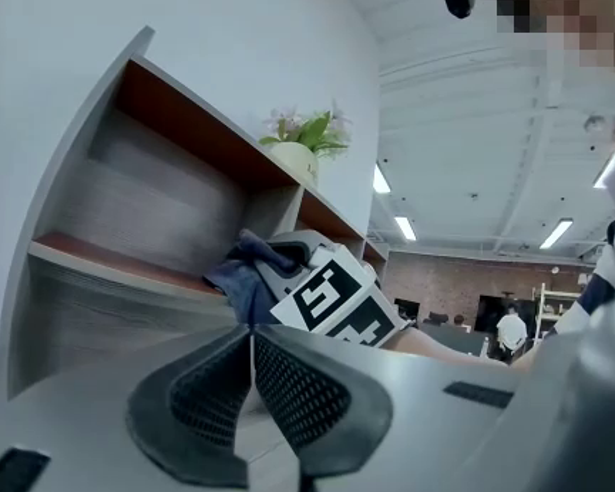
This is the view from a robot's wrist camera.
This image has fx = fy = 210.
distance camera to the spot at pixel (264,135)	43.7 centimetres.
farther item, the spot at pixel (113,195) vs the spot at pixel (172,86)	The spot at pixel (113,195).
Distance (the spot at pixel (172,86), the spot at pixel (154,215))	20.0 centimetres.
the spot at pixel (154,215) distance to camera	27.6 centimetres.
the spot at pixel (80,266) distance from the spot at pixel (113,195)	15.8 centimetres.
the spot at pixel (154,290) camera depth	18.2 centimetres.
